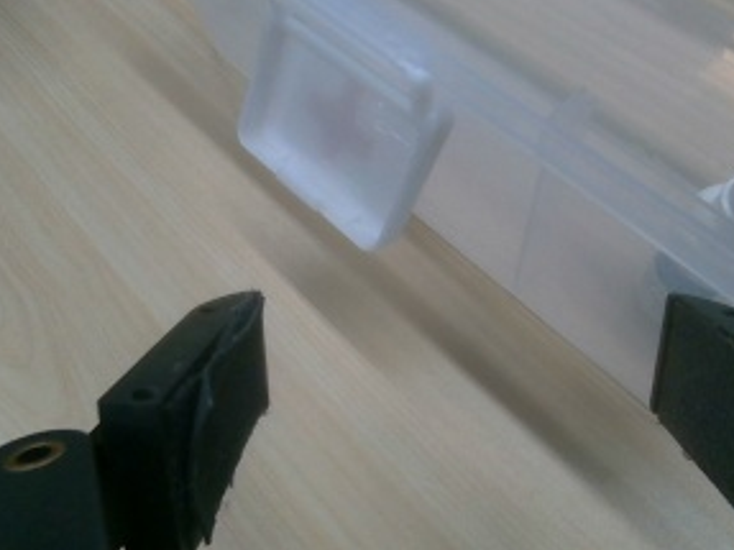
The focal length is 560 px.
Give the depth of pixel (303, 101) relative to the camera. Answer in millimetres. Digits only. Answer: 176
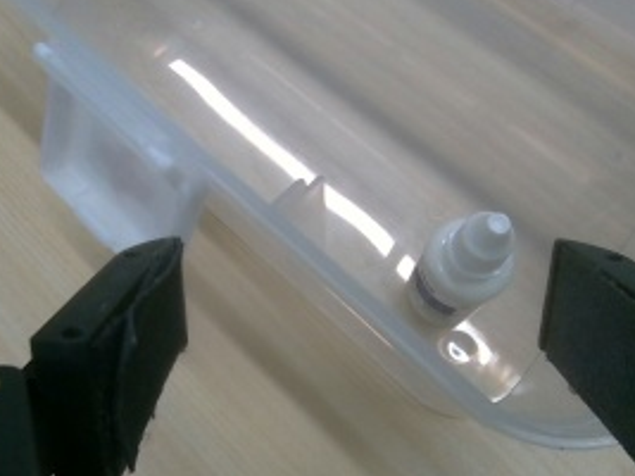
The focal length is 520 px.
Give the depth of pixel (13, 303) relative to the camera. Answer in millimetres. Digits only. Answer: 231
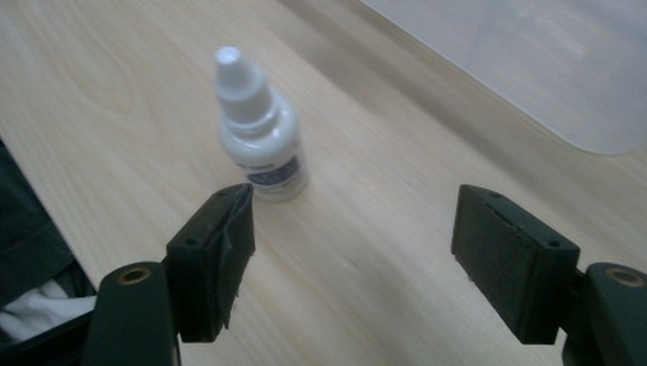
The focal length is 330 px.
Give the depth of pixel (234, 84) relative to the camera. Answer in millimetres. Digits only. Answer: 100
